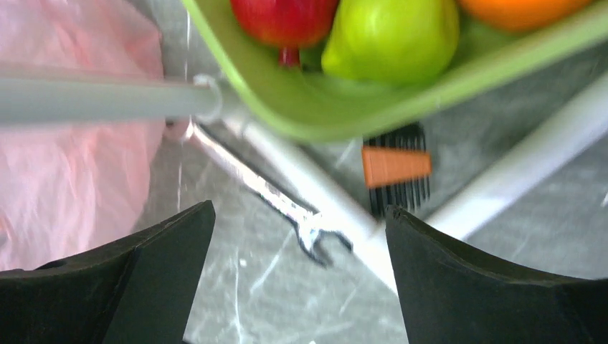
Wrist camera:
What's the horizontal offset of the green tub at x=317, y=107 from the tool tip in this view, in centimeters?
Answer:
1.1cm to the right
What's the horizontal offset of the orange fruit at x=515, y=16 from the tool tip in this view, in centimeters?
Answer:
10.9cm to the right
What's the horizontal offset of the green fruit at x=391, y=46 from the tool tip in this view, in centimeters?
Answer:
4.9cm to the right
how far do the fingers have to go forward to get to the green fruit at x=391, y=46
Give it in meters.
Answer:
0.076m
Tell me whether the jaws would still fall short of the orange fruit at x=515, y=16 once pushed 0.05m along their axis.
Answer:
yes
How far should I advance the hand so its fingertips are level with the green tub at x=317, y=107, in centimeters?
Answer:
7.9cm
